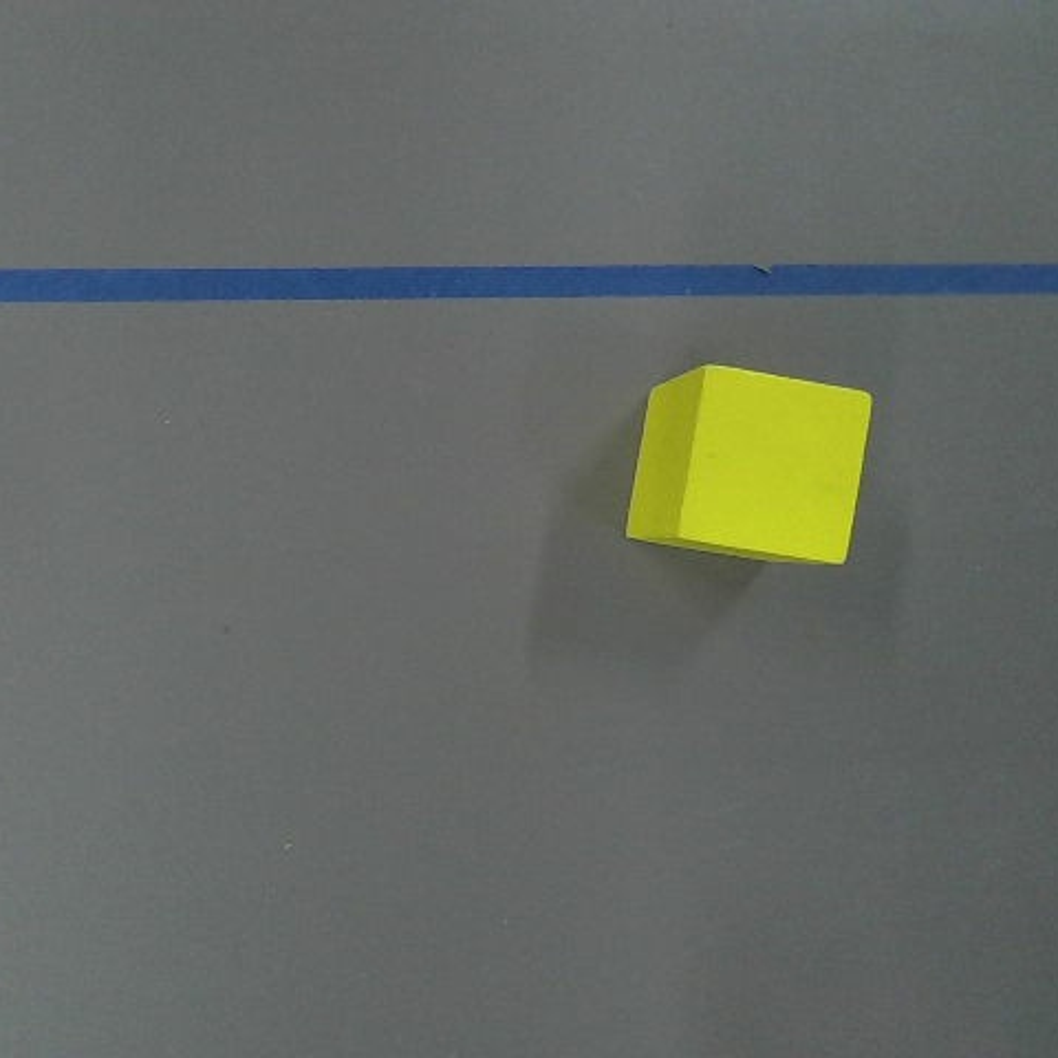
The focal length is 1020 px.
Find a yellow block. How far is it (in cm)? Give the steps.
Pixel: (750, 452)
Opposite edges: (642, 446), (857, 482)
Span in the image = √((857 - 642)² + (482 - 446)²) = 218 px
Actual span ≈ 6.4 cm
Depth = focal length × actual span / span in the image = 1020 × 6.4 / 218 = 29.9 cm
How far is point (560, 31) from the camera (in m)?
0.328
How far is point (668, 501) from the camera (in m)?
0.296
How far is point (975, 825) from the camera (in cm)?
34.3
